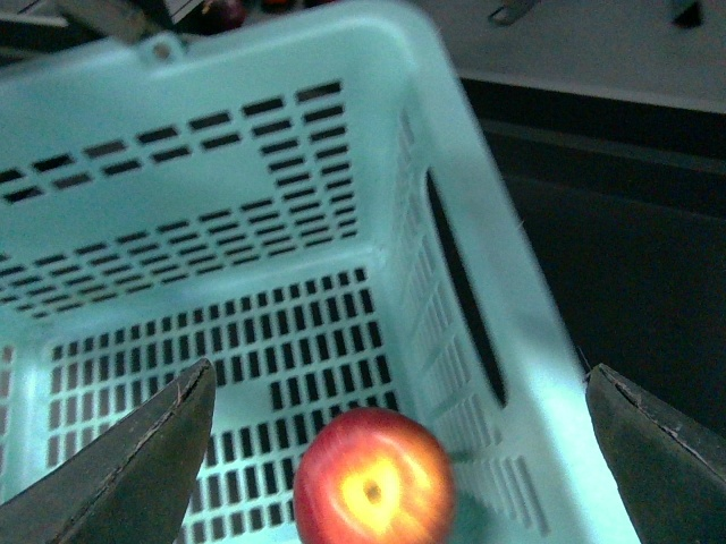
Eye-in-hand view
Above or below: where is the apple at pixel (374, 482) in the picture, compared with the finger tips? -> Below.
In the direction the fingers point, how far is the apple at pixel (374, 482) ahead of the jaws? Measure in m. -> Around 0.058 metres.
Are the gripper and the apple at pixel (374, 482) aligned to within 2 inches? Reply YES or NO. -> NO.
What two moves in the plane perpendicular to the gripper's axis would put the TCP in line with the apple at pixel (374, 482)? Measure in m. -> 0.002 metres to the left, 0.119 metres down.
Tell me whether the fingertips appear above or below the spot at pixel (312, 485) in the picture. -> Above.
